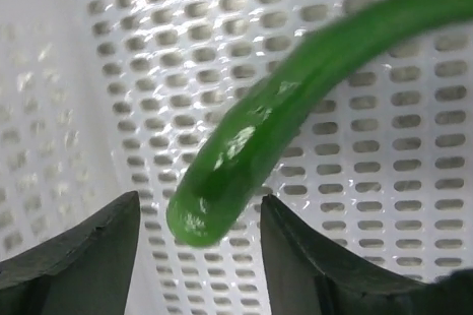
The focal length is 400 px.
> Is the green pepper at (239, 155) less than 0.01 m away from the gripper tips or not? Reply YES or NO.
NO.
